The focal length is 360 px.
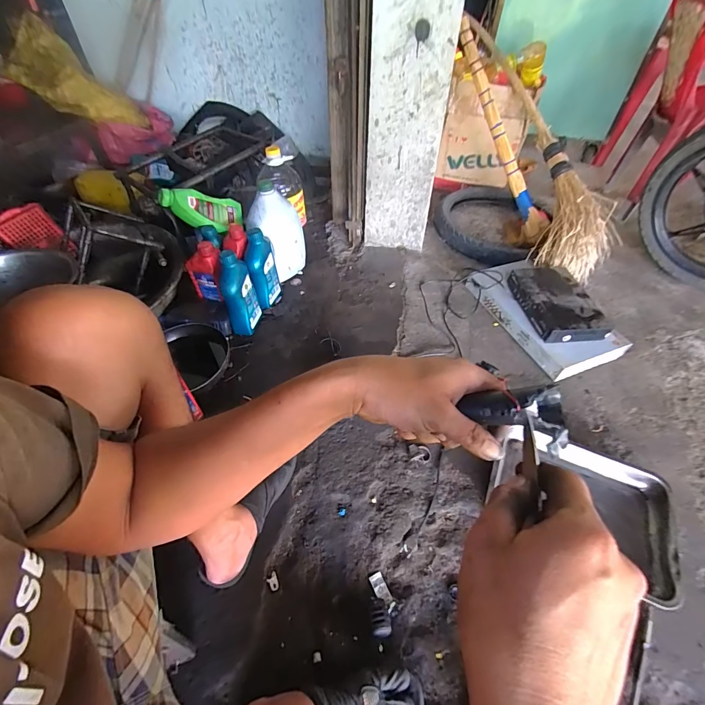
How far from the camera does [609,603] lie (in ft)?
0.560

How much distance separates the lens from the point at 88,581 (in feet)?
1.143

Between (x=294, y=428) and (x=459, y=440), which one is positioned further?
(x=294, y=428)

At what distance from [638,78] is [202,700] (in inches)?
97.22

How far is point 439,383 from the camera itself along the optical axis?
29.3cm

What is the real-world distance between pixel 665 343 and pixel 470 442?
45.25 inches

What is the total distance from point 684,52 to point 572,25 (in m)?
0.611

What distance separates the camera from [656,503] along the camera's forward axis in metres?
0.749

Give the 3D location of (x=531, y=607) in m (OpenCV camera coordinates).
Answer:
(0.083, 0.119, 0.169)

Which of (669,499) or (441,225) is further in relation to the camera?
(441,225)

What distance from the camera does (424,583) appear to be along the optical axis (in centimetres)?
68.5

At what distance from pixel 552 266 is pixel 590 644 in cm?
117.6

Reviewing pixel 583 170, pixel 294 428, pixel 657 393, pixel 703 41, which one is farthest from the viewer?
pixel 583 170

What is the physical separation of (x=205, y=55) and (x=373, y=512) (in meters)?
1.793

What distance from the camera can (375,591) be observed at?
67.4 cm

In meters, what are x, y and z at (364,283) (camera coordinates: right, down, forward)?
(0.041, -0.228, 1.204)

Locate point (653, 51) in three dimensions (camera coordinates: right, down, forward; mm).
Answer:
(1259, -1259, 1516)

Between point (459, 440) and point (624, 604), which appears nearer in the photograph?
point (624, 604)

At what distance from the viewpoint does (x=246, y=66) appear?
1.478 m

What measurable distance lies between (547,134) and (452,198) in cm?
39.3

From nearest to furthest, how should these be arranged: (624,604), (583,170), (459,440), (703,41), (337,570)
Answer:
1. (624,604)
2. (459,440)
3. (337,570)
4. (703,41)
5. (583,170)

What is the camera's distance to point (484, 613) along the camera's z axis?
180mm

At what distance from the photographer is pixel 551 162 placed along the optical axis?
3.951ft
